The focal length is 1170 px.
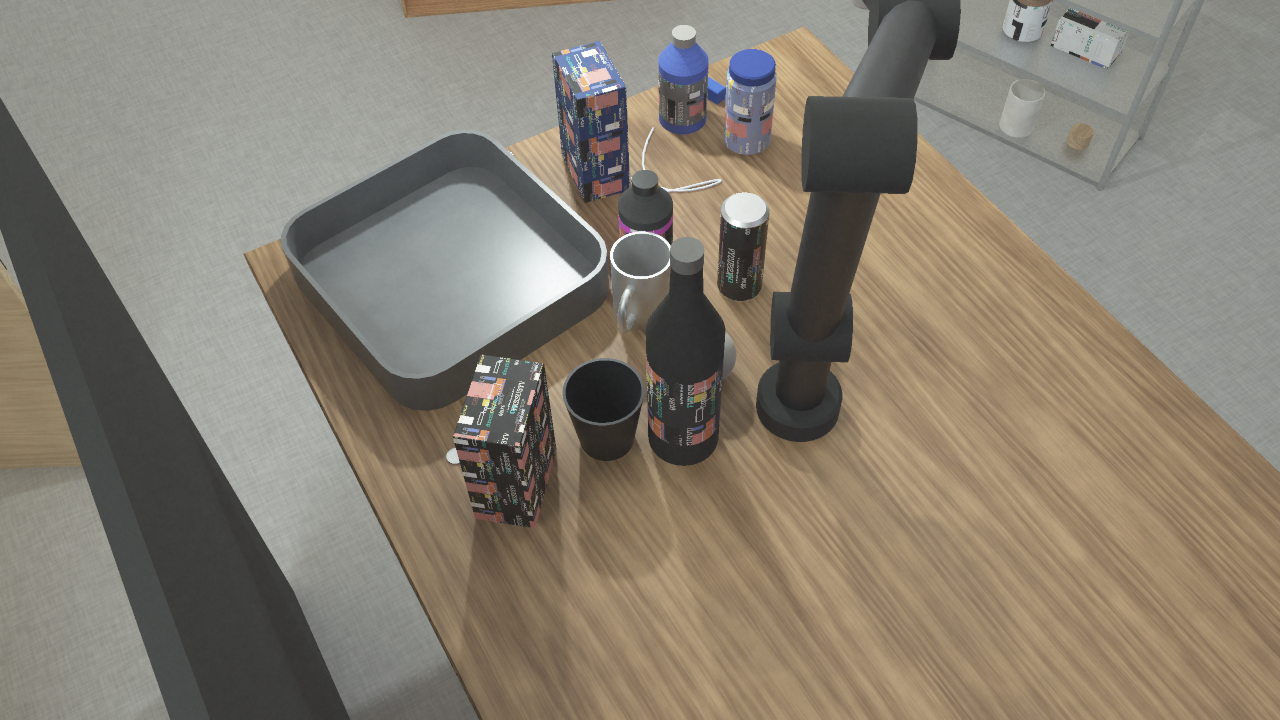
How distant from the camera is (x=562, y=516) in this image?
1207 millimetres

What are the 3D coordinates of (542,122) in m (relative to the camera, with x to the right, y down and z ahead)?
(-0.229, -0.558, 2.747)

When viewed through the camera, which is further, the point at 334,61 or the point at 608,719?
the point at 334,61

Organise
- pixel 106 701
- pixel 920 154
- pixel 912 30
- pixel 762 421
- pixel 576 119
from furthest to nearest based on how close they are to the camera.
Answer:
pixel 106 701 > pixel 920 154 > pixel 576 119 > pixel 762 421 > pixel 912 30

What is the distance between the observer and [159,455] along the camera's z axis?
1.040 m

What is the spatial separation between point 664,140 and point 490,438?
607 mm

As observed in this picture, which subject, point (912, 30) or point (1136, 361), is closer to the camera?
point (912, 30)

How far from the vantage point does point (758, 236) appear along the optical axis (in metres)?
1.283

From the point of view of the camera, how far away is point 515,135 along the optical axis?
272.2 centimetres

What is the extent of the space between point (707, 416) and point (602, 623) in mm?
229

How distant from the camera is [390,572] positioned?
81.29 inches

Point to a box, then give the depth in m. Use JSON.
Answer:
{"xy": [592, 120], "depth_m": 1.368}

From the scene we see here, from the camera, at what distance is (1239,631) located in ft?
3.673

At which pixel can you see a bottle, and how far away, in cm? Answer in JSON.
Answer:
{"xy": [683, 83], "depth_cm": 147.3}

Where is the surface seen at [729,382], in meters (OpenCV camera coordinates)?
(0.100, 0.025, 1.304)

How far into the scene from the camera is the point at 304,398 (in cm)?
229.1

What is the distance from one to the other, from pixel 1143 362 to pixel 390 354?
2.785ft

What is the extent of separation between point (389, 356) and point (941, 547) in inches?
25.13

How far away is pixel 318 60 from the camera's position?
2.896 metres
